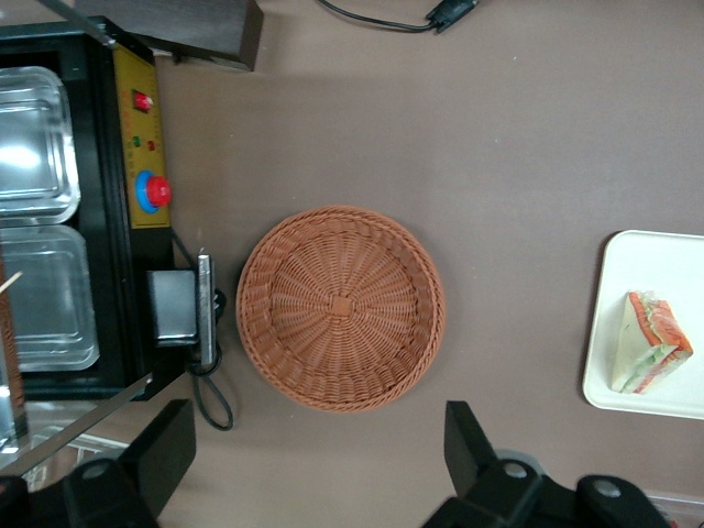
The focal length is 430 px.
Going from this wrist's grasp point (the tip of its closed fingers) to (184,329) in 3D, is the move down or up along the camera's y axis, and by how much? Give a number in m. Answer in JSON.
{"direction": "down", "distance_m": 0.034}

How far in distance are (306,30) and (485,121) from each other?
0.285 metres

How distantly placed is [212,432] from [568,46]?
782 mm

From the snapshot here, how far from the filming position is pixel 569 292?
0.619m

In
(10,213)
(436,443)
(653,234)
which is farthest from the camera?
(436,443)

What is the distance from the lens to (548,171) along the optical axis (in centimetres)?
59.9

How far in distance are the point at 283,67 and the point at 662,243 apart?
0.593 metres

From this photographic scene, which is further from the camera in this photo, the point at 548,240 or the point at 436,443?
the point at 436,443

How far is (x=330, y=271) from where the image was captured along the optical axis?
62.6 cm

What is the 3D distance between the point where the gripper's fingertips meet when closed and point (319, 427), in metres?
0.552

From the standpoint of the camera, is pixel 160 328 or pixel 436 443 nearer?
pixel 160 328

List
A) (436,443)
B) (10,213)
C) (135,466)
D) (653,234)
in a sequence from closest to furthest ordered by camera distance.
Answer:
(135,466)
(10,213)
(653,234)
(436,443)

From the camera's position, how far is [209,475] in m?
0.705

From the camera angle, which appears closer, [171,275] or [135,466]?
[135,466]

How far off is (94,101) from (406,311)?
1.579ft

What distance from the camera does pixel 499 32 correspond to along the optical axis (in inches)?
22.92

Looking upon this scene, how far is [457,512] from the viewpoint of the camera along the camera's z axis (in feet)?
0.272

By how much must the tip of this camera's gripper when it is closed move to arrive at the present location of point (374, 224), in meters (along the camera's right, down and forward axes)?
(0.038, -0.113, 0.409)

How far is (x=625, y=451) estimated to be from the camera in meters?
0.643

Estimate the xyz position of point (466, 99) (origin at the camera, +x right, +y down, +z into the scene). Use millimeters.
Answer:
(157, -239, 596)

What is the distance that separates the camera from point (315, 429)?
67.9 centimetres

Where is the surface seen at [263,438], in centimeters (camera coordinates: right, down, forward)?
(-14.8, 27.2, 68.8)

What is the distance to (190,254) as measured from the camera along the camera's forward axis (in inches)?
25.80

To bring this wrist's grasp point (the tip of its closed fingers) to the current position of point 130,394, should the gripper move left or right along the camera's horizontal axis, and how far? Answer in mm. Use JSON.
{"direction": "left", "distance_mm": 264}

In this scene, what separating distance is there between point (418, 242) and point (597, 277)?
0.900 feet

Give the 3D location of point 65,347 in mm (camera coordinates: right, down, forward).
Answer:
(-395, 105, 577)

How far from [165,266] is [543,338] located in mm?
571
